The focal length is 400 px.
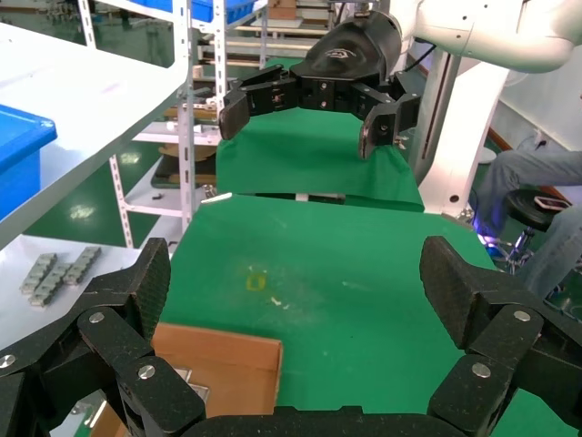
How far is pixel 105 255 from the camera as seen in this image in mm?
843

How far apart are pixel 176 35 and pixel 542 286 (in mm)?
1834

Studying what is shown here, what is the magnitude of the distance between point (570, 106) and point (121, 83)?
3.06 meters

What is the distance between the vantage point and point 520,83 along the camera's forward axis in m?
3.35

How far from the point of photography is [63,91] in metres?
0.57

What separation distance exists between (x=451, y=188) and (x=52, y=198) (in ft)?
6.35

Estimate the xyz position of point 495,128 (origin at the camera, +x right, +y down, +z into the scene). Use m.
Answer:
(1.847, -0.813, 3.705)

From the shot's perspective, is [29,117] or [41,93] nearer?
[29,117]

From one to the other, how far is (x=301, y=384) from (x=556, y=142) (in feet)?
9.97

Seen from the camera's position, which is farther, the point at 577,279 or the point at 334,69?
the point at 577,279

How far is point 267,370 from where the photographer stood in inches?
21.09

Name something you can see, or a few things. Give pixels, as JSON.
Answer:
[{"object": "seated person", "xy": [580, 182]}]

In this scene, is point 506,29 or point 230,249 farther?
point 230,249

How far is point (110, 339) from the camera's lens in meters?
0.10

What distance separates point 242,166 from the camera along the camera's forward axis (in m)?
1.44

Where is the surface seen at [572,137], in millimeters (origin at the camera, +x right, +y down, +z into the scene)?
(1847, -529, 2710)

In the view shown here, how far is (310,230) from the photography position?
83.6 cm

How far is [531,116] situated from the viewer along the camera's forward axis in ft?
10.40
